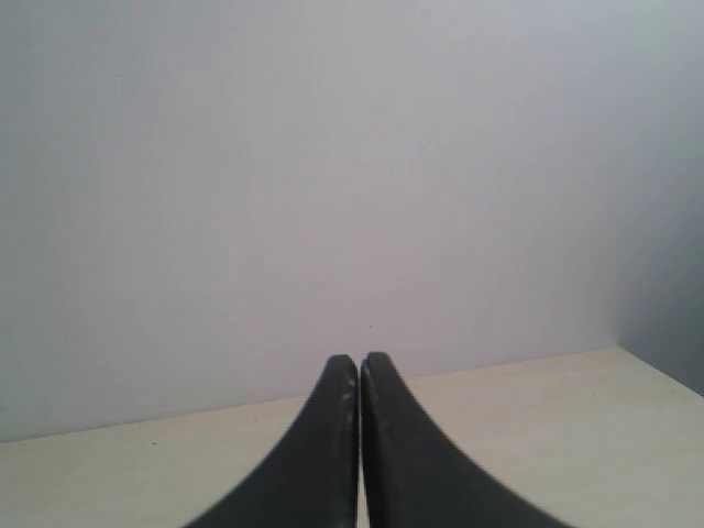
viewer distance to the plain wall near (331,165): 634 mm
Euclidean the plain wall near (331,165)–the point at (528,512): 584 mm
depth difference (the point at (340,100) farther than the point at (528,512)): 544 mm
